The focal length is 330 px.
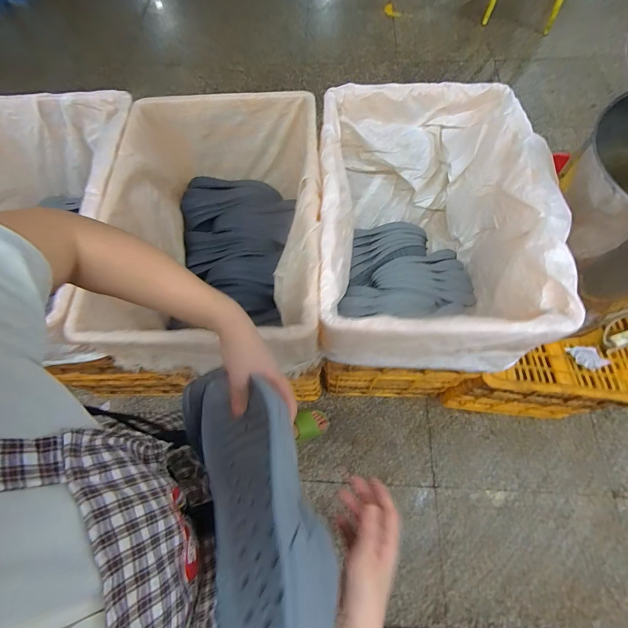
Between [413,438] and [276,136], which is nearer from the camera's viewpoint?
[276,136]

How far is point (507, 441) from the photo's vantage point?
1238 mm

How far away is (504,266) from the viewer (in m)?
0.737

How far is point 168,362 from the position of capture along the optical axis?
740 millimetres

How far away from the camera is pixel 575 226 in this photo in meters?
0.710

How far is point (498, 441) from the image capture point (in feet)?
4.056

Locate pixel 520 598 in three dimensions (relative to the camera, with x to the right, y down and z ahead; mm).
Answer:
(668, 921, 1067)

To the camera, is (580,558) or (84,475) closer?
(84,475)

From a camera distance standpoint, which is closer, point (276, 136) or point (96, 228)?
point (96, 228)

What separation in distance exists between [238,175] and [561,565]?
168.5 cm

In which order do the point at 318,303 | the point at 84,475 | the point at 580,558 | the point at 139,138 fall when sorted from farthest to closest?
the point at 580,558 > the point at 139,138 > the point at 318,303 > the point at 84,475

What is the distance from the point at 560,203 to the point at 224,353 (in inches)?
29.23

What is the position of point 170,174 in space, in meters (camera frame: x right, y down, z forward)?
(-0.432, -0.420, 0.991)

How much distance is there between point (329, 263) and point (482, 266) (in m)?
0.501

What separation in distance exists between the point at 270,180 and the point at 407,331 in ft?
2.513

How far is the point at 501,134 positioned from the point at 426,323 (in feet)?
1.852

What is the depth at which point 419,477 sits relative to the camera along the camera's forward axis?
1.209 metres

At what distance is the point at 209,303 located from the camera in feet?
1.300

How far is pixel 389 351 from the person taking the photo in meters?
0.676

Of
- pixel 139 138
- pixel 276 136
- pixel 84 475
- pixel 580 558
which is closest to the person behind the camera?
pixel 84 475

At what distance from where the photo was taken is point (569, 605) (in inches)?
41.43

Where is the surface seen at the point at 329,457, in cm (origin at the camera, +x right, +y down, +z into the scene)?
(6.0, 54.3, 125.1)

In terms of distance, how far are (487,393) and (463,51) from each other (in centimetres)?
231.7
